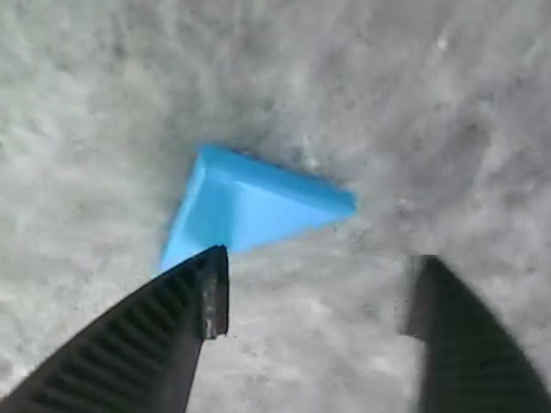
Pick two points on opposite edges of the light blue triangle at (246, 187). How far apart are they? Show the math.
Actual size ≈ 2.2 cm
Endpoints: (238, 154), (260, 243)
Size in pixels = √((260 - 238)² + (243 - 154)²) = 92 px
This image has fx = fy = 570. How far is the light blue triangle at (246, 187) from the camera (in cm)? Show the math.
Distance from the camera = focal length × actual size / size in pixels = 570 × 2.2 / 92 = 13.6 cm
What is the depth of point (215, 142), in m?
0.125
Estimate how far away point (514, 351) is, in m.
0.095
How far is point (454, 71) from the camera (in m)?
0.116
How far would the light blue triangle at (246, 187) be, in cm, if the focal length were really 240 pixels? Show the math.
Distance from the camera = focal length × actual size / size in pixels = 240 × 2.2 / 92 = 5.7 cm
